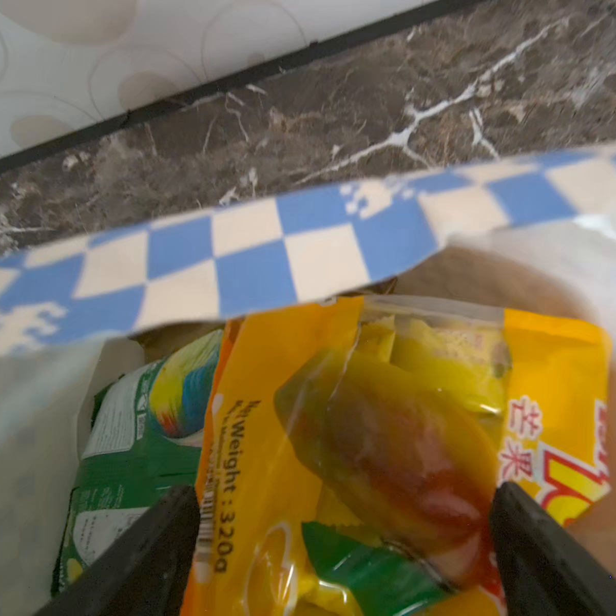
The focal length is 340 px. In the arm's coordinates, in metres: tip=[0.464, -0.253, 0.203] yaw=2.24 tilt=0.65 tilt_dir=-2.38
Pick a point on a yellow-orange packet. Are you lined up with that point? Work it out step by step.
Yellow-orange packet: at (335, 426)
Where the gripper would land if lowered straight down: (340, 506)
Error right in the image ≈ -0.002 m
Error up in the image ≈ 0.020 m
Image right, in the arm's axes = (cos(yaw), sin(yaw)) = (cos(2.24), sin(2.24)) = (-0.620, 0.784)
Image up, in the arm's axes = (-sin(yaw), cos(yaw)) = (-0.784, -0.620)
Move = error right × image right + error up × image up = -0.002 × (-0.620, 0.784) + 0.020 × (-0.784, -0.620) = (-0.014, -0.014) m
New position = tip + move = (0.464, -0.253) + (-0.014, -0.014) = (0.450, -0.267) m
Length of the move = √((-0.014)² + (-0.014)²) = 0.01980 m
Lined up (within 0.02 m)? 0.01980 < 0.02, so yes
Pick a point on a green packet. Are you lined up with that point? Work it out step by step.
Green packet: at (127, 437)
Where the gripper would land if lowered straight down: (340, 506)
Error right in the image ≈ -0.115 m
Error up in the image ≈ 0.005 m
Image right, in the arm's axes = (cos(yaw), sin(yaw)) = (cos(2.24), sin(2.24)) = (-0.620, 0.784)
Image up, in the arm's axes = (-sin(yaw), cos(yaw)) = (-0.784, -0.620)
Move = error right × image right + error up × image up = -0.115 × (-0.620, 0.784) + 0.005 × (-0.784, -0.620) = (0.067, -0.093) m
New position = tip + move = (0.464, -0.253) + (0.067, -0.093) = (0.531, -0.346) m
Length of the move = √(0.067² + (-0.093)²) = 0.115 m
Lined up (within 0.02 m)? 0.115 ≥ 0.02, so no
